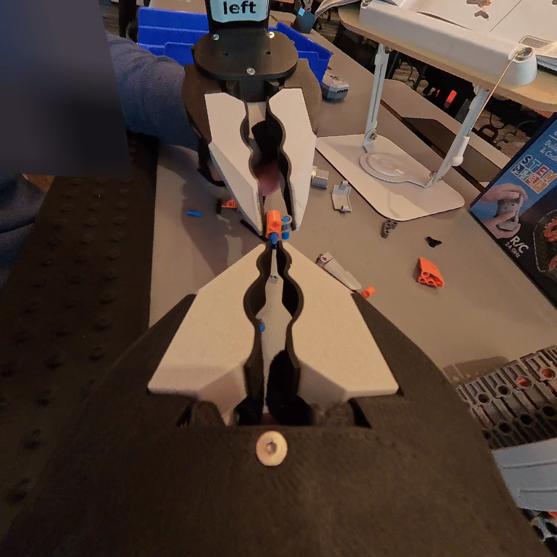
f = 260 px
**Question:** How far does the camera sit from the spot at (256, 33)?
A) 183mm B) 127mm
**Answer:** A

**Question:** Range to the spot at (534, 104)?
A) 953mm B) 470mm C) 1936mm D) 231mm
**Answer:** D

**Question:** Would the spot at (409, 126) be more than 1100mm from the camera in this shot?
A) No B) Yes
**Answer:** A

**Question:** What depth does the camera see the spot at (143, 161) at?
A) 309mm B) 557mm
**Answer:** A

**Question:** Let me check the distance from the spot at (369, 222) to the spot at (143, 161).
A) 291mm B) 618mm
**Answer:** A

